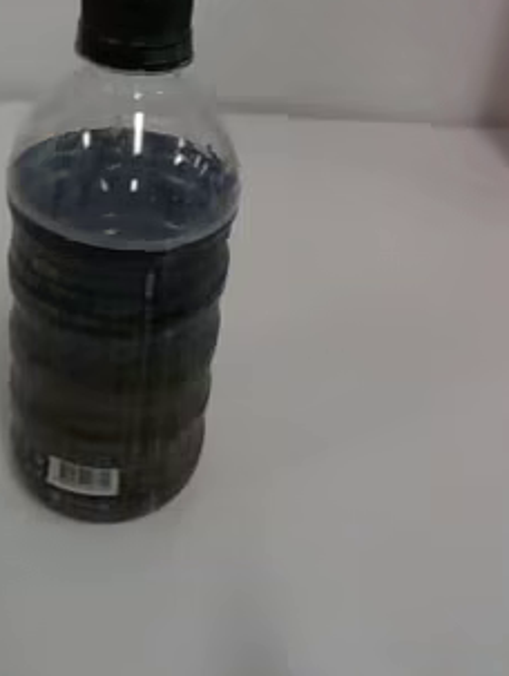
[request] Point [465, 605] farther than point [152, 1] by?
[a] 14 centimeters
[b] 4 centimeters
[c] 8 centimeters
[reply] [c] 8 centimeters
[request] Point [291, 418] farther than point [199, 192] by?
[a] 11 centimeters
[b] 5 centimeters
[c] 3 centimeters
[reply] [a] 11 centimeters
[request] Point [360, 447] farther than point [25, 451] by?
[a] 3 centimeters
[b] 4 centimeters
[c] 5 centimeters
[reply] [c] 5 centimeters
